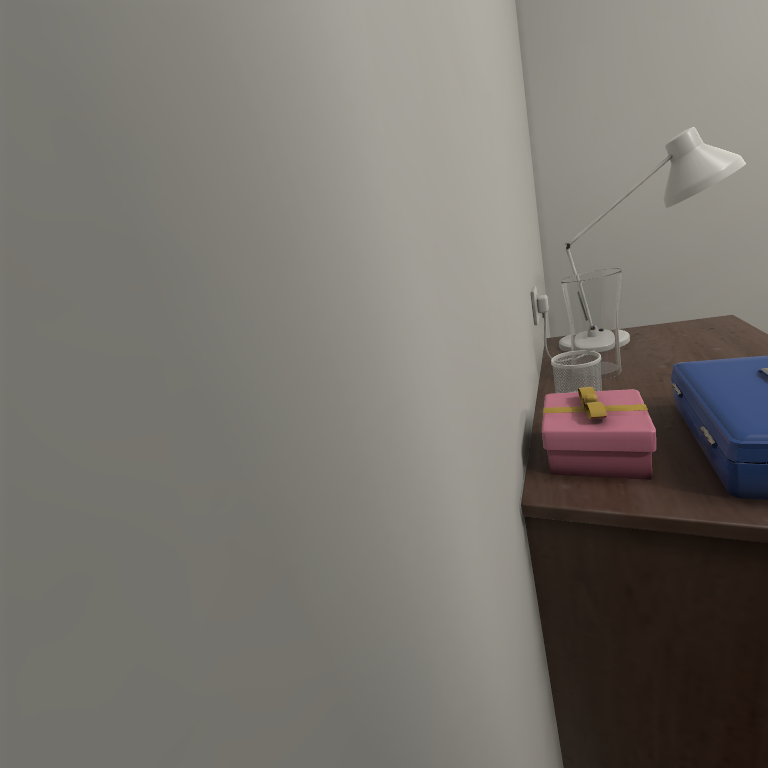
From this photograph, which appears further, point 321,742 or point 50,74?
point 321,742

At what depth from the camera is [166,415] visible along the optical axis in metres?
0.076

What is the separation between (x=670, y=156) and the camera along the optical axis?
0.744 meters

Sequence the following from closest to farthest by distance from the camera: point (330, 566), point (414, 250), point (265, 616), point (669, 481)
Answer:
point (265, 616), point (330, 566), point (414, 250), point (669, 481)

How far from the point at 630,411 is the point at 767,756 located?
51.0 centimetres

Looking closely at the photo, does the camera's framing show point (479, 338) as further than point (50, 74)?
Yes

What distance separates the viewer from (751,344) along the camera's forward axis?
0.716 metres

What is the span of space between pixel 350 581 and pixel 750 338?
1033 mm

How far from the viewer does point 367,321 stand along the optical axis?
0.506 ft

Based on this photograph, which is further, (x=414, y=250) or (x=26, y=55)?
(x=414, y=250)

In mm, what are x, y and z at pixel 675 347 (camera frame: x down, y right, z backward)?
(-86, 683, -797)

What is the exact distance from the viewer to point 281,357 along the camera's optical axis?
0.352 ft

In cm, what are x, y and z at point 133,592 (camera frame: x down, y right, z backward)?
(4.2, -5.0, -6.8)

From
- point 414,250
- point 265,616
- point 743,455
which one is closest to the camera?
point 265,616

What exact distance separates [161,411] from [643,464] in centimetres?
54.1

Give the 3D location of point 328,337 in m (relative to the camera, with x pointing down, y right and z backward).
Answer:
(-0.018, -0.021, -0.129)

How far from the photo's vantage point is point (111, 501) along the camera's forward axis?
0.217ft

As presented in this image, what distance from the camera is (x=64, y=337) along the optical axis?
0.203 feet

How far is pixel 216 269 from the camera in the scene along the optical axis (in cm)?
9.0

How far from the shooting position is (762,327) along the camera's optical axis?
1139 mm

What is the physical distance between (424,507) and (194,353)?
152 millimetres

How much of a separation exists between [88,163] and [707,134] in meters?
1.573

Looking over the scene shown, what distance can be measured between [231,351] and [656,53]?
5.161 feet
